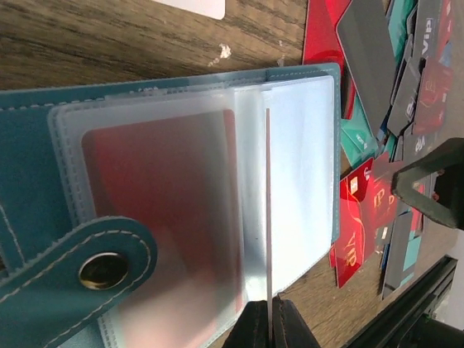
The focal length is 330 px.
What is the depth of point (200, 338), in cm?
12.0
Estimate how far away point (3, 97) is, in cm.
6.7
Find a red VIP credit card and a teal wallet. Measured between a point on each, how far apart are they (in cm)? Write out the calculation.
Red VIP credit card: at (436, 80), depth ≈ 29.0 cm
Teal wallet: at (54, 293), depth ≈ 6.6 cm
Difference across the image ≈ 23.4 cm
Depth difference = 29.0 - 6.6 = 22.4 cm
Distance = √(difference across the image² + depth difference²) = √(23.4² + 22.4²) = 32.4 cm
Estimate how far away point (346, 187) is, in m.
0.211
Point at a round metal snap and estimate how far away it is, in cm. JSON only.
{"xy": [105, 269], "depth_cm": 7.1}
